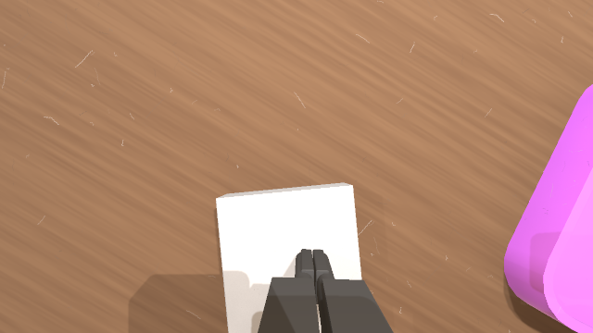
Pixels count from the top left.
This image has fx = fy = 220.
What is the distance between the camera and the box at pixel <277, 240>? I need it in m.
around 0.159 metres
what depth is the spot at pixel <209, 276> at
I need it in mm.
around 188 millimetres
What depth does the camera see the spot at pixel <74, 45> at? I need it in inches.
around 7.3 inches
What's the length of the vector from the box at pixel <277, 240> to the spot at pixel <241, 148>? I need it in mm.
around 83 millimetres
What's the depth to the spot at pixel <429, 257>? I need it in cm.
around 19.2 centimetres
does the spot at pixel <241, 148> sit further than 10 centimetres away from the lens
yes
